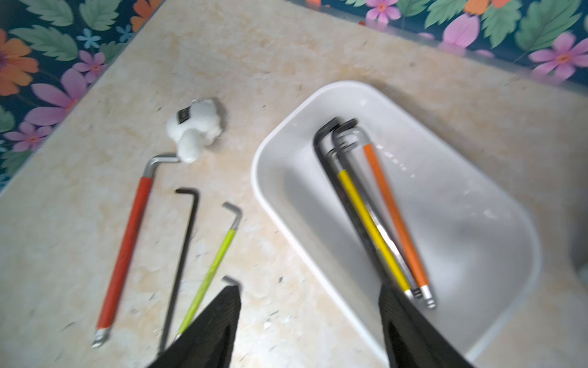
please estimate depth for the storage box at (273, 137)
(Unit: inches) It's roughly 8.7 in from the lens.
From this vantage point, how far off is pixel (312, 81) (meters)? About 0.312 m.
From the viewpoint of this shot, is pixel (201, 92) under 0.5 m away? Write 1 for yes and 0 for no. 1
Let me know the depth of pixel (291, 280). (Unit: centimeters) Roughly 24.0 cm from the viewpoint.
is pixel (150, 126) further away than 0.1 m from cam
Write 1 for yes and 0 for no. 1
